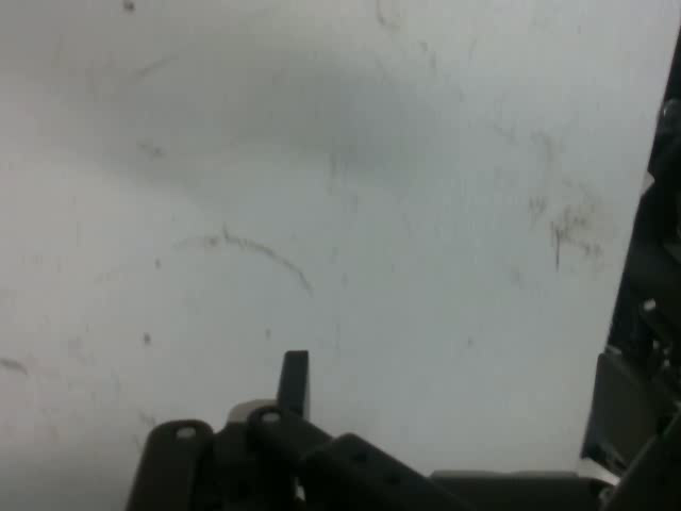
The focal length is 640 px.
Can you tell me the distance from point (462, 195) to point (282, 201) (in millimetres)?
86

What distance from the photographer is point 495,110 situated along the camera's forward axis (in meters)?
0.306

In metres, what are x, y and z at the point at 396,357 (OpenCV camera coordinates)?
(0.027, 0.050, 0.312)

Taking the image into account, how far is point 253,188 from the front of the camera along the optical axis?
0.960ft

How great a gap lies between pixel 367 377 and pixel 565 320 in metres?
0.104

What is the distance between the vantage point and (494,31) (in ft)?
0.990

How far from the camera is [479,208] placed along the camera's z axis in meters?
0.310

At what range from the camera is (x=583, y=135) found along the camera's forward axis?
314mm

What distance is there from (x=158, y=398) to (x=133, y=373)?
16mm

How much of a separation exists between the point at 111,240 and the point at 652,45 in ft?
0.889

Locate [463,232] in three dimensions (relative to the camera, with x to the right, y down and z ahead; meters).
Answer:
(0.059, -0.011, 0.310)

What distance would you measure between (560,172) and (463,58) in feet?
0.240

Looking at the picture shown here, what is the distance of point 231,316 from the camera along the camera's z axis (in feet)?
0.976

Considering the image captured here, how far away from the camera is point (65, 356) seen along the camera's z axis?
0.289 m

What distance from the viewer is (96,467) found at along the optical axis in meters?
0.296

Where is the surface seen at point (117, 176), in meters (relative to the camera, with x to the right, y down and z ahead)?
(-0.098, -0.034, 0.283)

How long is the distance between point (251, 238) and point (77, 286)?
0.079 meters

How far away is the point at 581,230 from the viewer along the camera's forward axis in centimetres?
32.0
